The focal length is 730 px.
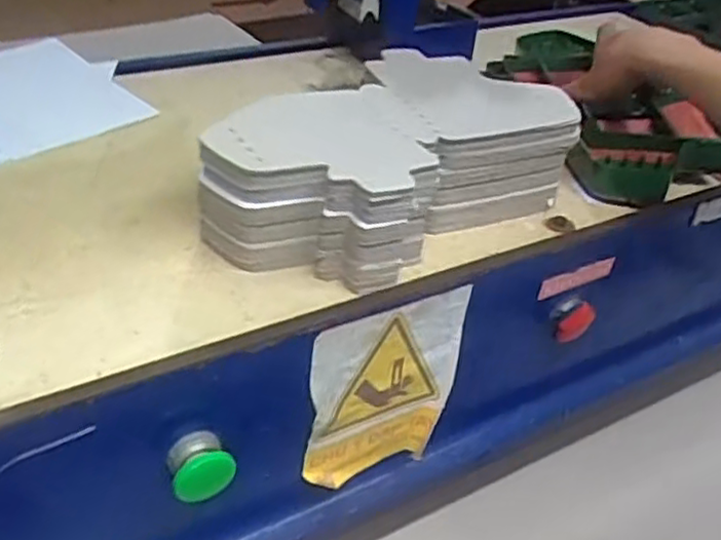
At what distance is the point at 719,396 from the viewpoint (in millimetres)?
879

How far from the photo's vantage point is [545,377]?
2.201 ft

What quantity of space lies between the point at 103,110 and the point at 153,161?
6.24 inches

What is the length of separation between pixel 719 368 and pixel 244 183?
0.706 metres

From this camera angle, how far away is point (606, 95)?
0.643 m

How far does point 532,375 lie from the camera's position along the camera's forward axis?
660mm

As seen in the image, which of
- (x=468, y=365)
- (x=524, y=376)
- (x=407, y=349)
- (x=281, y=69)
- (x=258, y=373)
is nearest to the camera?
(x=258, y=373)

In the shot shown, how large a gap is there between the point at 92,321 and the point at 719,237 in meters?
0.559

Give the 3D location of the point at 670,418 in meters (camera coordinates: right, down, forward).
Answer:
(0.365, 0.175, 0.855)

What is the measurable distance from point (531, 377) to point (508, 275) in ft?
0.552

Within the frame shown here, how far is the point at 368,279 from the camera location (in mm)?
487

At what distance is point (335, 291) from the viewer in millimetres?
483

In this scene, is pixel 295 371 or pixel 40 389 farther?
pixel 295 371

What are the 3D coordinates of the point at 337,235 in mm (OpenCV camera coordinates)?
(-15, -23, 477)

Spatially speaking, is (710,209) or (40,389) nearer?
(40,389)

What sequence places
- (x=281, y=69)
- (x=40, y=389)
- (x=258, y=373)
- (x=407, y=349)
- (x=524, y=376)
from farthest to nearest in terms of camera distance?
(x=281, y=69) > (x=524, y=376) > (x=407, y=349) > (x=258, y=373) > (x=40, y=389)

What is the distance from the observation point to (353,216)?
1.508 feet

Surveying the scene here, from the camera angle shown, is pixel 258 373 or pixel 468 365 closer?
pixel 258 373

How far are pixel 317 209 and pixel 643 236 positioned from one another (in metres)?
0.289

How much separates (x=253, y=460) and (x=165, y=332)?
125 mm

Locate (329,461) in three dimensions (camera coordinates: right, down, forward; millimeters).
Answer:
(-24, 145, 548)

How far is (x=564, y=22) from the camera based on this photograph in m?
1.065

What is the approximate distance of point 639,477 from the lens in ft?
2.716
